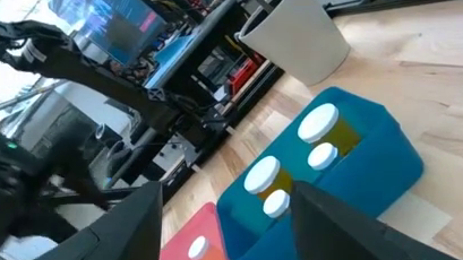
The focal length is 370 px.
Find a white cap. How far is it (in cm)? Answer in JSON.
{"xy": [318, 121], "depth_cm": 36.3}
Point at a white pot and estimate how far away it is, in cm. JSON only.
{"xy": [296, 36], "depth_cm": 55.3}
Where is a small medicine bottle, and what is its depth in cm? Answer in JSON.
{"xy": [268, 179], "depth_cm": 37.1}
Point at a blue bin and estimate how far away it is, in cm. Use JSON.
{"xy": [379, 171], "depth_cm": 29.9}
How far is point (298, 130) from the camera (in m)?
0.408
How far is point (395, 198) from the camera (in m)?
0.307
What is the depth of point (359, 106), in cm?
34.7
